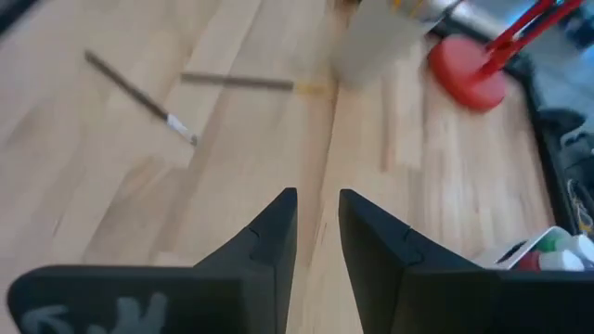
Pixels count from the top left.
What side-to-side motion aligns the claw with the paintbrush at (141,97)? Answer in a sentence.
The lateral offset of the paintbrush at (141,97) from the gripper fingertips is 16.2 centimeters to the left.

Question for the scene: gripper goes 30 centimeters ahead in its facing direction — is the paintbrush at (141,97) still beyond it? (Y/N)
N

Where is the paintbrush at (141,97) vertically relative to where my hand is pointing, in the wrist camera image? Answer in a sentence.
The gripper's vertical error to the paintbrush at (141,97), expressed in its own frame, is 1.7 centimeters up.

